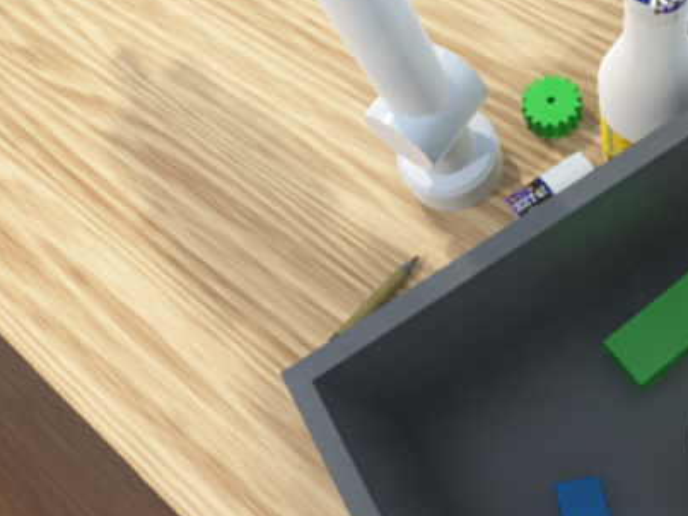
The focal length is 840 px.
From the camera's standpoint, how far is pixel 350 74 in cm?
67.5

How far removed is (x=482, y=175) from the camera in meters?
0.577

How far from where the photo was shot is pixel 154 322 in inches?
25.99

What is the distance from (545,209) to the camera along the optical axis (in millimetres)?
413

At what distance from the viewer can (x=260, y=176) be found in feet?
2.202

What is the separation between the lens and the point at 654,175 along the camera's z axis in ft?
1.390

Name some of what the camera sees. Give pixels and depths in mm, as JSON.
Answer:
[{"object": "cube", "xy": [583, 504], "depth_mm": 498}, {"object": "block", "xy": [676, 323], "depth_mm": 506}]

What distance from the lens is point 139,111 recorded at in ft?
2.392

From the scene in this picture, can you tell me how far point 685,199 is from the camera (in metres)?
0.483
